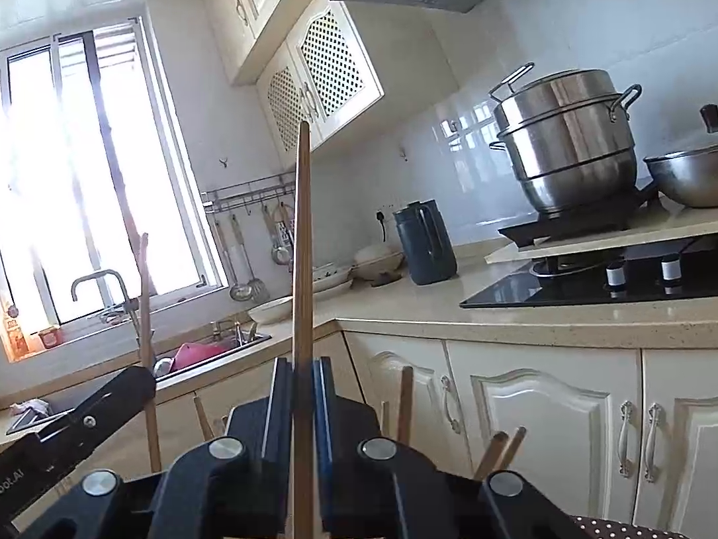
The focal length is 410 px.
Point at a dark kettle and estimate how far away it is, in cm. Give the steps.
Pixel: (419, 224)
Opposite edges: (403, 248), (447, 236)
Span in pixels = sqrt((447 - 403)^2 + (248 - 236)^2) = 46 px
Actual span: about 13.2 cm
Depth = focal length * actual span / span in pixels = 410 * 13.2 / 46 = 117.7 cm
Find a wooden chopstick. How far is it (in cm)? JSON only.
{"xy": [497, 445], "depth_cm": 11.1}
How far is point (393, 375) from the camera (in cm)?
95.1
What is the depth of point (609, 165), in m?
0.549
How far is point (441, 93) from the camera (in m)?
1.158
